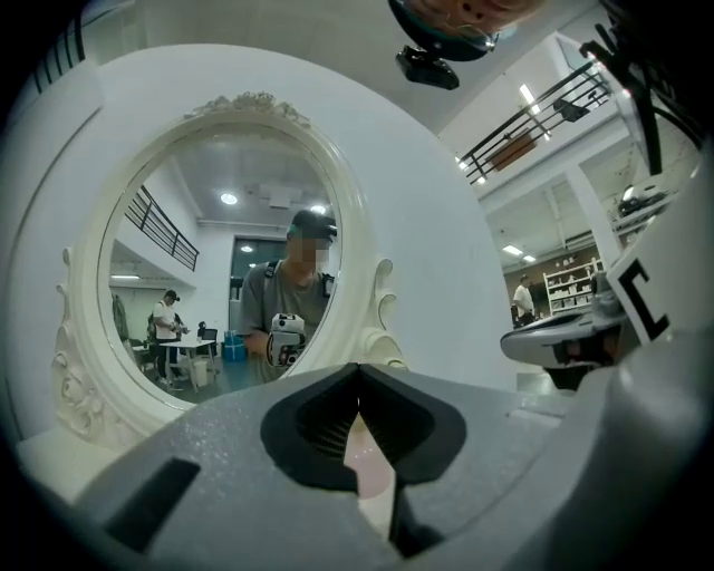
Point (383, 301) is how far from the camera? 0.274m
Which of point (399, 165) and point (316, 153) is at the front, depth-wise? point (316, 153)
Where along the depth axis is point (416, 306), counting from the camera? 0.345m
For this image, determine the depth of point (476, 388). 0.062m
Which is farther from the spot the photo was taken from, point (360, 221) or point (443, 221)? point (443, 221)
